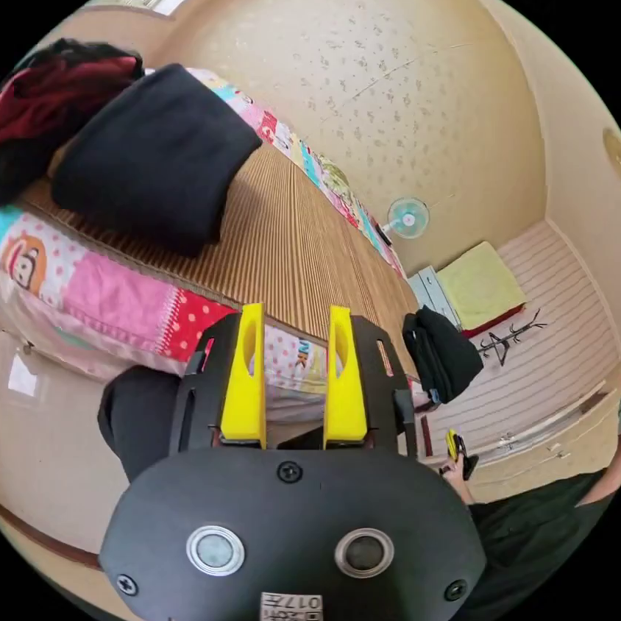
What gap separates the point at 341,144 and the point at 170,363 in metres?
1.860

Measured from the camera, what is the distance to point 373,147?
1380mm

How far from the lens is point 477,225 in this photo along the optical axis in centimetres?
195.2

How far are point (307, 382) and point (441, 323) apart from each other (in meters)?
0.778

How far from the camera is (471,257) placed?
7.168 ft

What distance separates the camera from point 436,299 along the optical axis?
225.8 cm

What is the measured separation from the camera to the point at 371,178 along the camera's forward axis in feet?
5.238

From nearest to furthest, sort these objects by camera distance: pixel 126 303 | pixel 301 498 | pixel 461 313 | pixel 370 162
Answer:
pixel 301 498 < pixel 126 303 < pixel 370 162 < pixel 461 313

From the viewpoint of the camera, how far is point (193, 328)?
0.236 metres

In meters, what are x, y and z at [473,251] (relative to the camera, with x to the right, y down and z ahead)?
(2.111, -0.759, 2.180)

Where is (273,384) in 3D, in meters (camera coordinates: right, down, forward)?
(-0.062, 0.124, 0.335)

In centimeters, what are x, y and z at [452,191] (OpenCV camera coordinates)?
(145.3, -119.8, 165.3)

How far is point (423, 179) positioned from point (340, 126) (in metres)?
0.905

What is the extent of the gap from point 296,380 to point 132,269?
30.8 cm

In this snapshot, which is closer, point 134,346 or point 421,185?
point 134,346

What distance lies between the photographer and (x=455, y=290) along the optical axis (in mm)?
2244

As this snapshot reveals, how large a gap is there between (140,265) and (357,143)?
1.840m

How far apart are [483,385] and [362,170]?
2.655 meters

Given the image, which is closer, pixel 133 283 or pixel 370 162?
pixel 133 283

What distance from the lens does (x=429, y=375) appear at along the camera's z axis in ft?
2.855

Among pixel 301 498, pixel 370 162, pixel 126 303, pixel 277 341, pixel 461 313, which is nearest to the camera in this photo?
pixel 301 498

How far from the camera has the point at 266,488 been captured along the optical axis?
4.1cm

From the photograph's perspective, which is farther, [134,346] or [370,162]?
[370,162]
